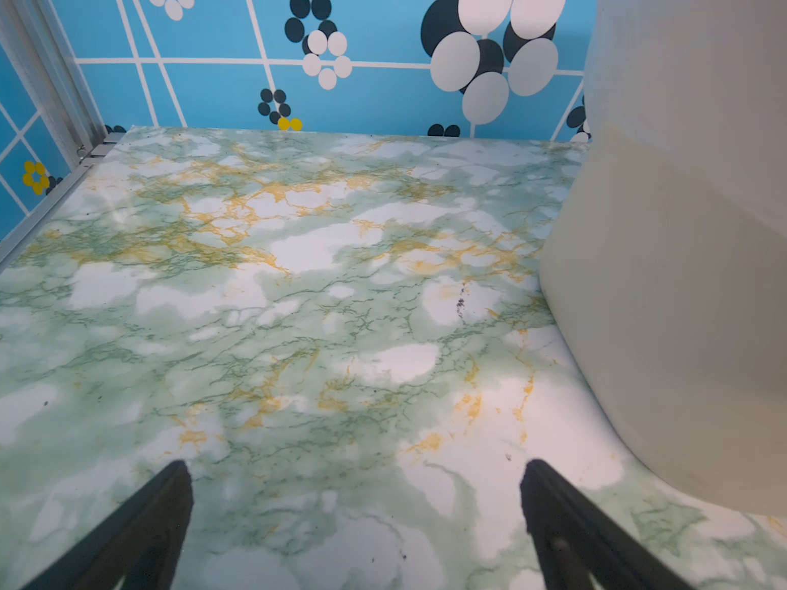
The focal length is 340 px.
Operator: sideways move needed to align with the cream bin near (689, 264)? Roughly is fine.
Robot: 5 in right.
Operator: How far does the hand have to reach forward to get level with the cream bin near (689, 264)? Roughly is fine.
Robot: 2 in.
